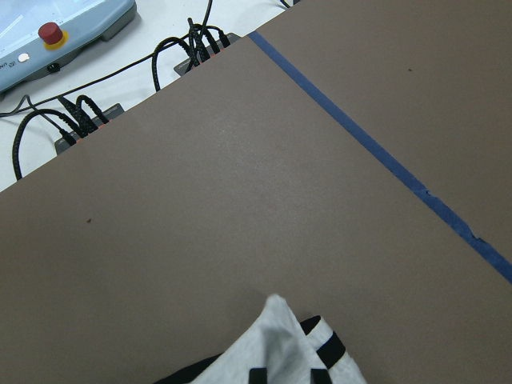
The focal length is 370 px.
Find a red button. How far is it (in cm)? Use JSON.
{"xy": [50, 32], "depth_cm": 50.3}
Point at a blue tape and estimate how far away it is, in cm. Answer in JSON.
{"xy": [434, 203], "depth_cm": 26.4}
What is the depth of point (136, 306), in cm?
26.1
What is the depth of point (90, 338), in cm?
25.6
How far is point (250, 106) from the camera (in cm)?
32.8
